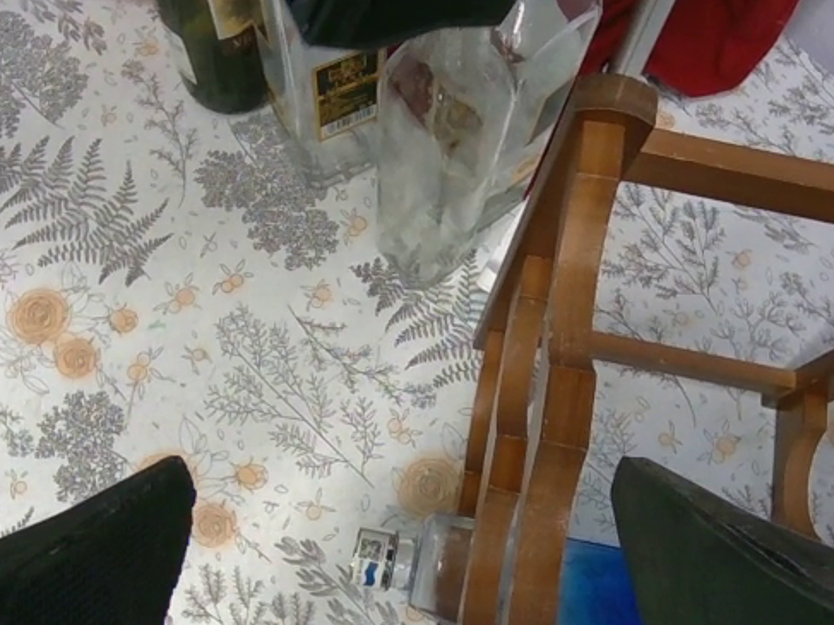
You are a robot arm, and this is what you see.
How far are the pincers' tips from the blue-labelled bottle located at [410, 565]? Around 26.2 cm to the blue-labelled bottle located at [410, 565].
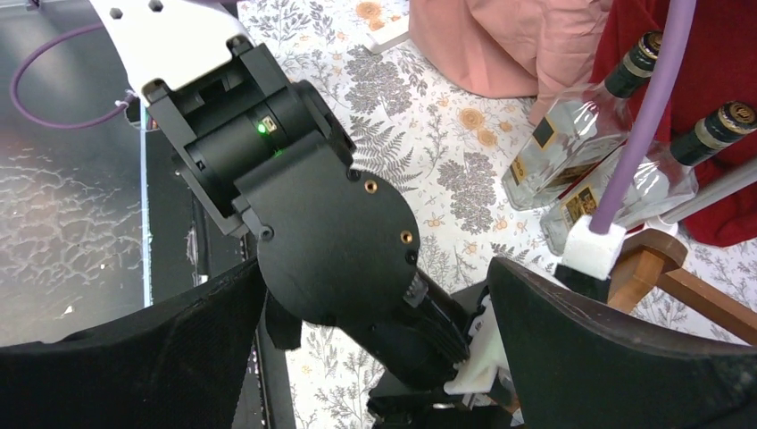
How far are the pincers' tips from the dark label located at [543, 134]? Around 36.1 cm to the dark label located at [543, 134].
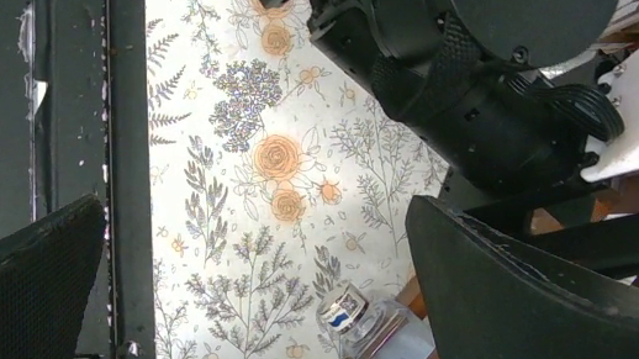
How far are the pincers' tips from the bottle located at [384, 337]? Around 25.9 cm to the bottle located at [384, 337].
